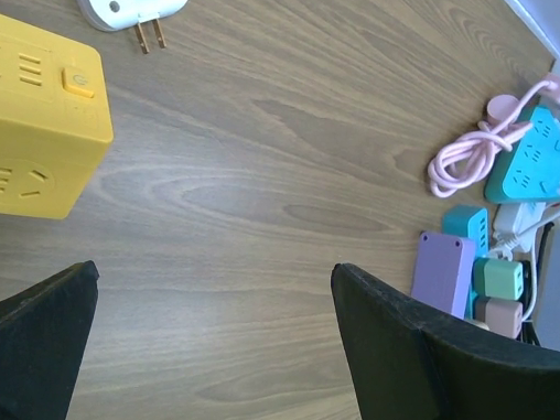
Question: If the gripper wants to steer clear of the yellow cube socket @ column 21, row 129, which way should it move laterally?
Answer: Right.

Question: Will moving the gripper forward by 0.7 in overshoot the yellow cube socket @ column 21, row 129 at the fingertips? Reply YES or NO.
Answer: NO.

